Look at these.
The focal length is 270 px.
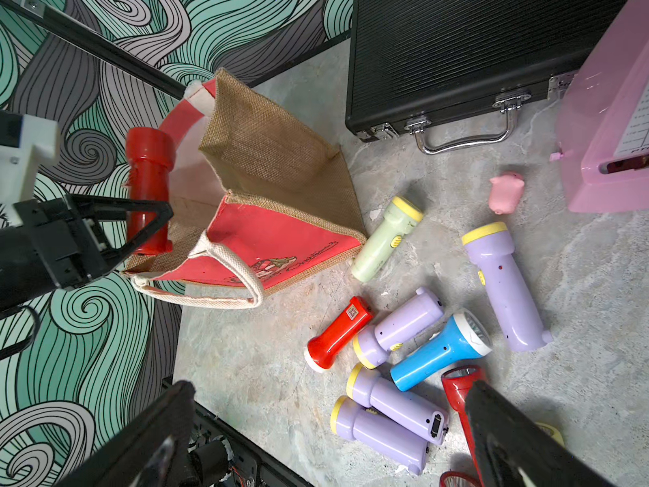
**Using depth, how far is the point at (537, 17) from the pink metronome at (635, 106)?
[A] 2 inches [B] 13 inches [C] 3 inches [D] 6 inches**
[D] 6 inches

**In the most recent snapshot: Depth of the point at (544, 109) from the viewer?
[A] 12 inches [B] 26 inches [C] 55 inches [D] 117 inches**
[A] 12 inches

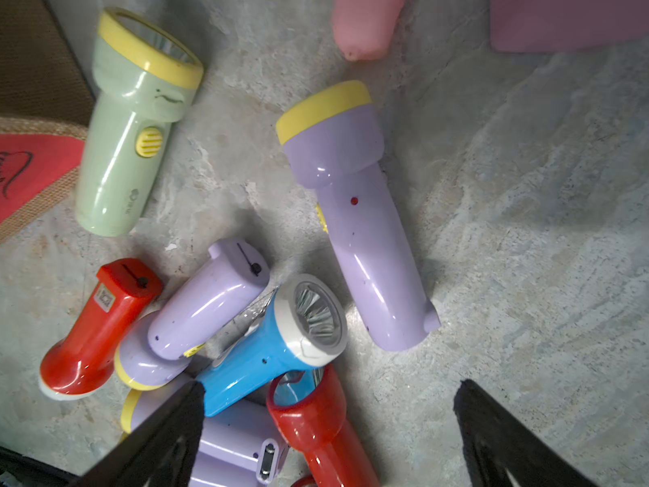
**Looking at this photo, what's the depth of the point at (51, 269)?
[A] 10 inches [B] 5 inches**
[A] 10 inches

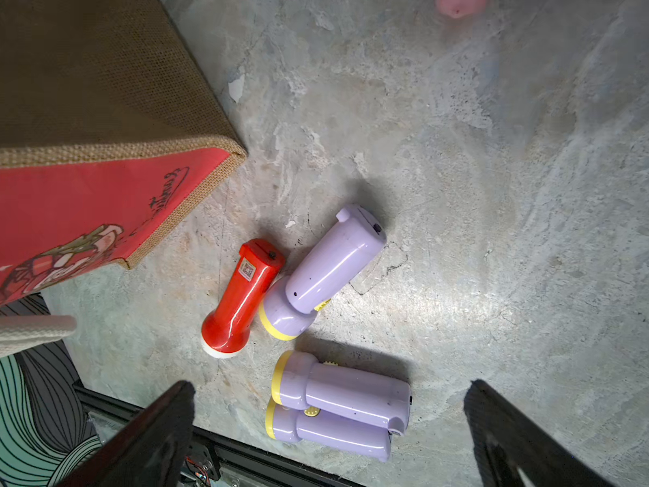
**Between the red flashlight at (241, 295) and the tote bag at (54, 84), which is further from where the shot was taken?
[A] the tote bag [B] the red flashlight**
[B] the red flashlight

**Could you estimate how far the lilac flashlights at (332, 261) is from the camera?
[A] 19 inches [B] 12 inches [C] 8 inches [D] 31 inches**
[C] 8 inches

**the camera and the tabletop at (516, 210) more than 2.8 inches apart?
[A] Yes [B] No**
[A] Yes

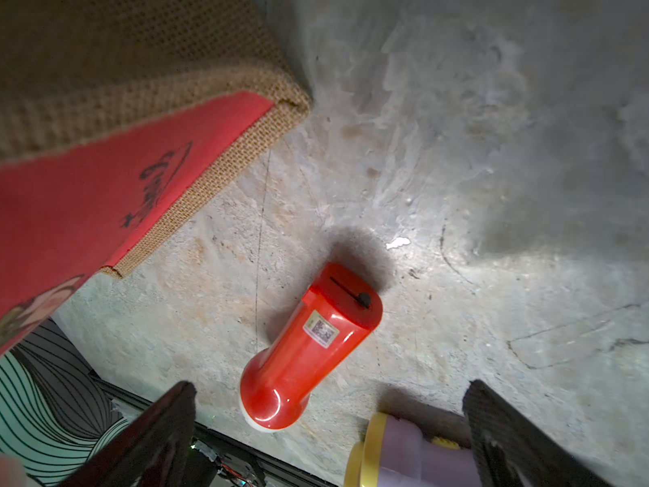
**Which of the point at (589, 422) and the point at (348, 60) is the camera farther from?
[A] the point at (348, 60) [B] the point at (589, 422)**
[B] the point at (589, 422)

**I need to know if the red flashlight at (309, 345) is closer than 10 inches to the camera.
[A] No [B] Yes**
[B] Yes

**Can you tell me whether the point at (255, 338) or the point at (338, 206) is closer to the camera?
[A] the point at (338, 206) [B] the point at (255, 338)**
[A] the point at (338, 206)

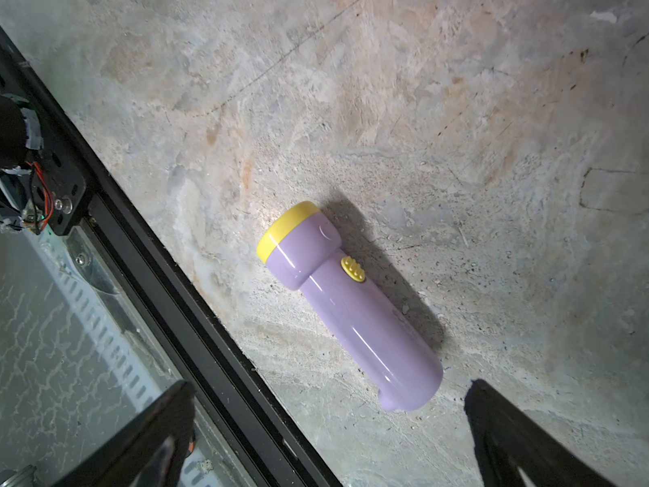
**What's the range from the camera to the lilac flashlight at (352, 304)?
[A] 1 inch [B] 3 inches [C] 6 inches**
[C] 6 inches

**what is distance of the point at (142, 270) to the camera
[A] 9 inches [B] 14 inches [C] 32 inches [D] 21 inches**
[A] 9 inches

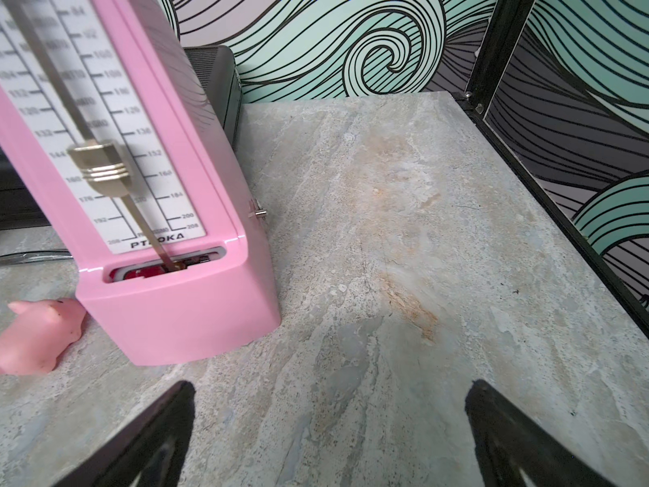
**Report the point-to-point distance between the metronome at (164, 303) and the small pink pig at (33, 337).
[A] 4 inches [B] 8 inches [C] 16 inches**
[A] 4 inches

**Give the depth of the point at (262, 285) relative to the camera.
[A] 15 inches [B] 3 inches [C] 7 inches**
[C] 7 inches

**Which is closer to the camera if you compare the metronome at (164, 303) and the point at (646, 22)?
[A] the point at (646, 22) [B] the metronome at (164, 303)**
[B] the metronome at (164, 303)

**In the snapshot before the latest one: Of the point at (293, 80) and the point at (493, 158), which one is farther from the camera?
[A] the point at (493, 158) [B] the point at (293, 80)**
[B] the point at (293, 80)

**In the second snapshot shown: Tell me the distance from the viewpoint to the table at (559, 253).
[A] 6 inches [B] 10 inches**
[A] 6 inches

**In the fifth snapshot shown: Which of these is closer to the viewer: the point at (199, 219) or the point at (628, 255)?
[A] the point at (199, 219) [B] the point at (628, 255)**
[B] the point at (628, 255)

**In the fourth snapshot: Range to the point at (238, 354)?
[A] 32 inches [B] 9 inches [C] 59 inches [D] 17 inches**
[B] 9 inches

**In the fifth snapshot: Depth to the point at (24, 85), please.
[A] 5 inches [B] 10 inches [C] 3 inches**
[B] 10 inches

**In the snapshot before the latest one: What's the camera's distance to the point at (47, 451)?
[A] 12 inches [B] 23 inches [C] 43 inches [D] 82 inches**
[A] 12 inches

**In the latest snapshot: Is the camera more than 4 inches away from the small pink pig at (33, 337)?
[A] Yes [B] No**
[A] Yes

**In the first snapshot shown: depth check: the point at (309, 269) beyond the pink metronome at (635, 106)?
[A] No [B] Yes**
[B] Yes

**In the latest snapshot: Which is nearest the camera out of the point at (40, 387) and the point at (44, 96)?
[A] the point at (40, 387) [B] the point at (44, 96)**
[B] the point at (44, 96)

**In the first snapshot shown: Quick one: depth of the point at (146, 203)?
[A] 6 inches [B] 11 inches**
[B] 11 inches

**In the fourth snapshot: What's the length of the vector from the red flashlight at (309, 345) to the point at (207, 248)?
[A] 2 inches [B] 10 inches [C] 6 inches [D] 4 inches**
[D] 4 inches

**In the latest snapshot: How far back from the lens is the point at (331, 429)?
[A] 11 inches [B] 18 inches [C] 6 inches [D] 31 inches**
[C] 6 inches

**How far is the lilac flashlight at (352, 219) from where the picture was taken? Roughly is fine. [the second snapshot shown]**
5 inches

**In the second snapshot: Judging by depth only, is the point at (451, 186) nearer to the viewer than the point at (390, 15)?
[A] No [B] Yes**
[A] No

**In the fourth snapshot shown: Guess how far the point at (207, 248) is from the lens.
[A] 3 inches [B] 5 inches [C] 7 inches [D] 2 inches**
[C] 7 inches

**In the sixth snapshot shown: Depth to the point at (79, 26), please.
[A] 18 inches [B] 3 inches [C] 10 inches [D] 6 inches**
[B] 3 inches

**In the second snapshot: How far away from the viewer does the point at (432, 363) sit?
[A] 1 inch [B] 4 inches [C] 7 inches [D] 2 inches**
[C] 7 inches

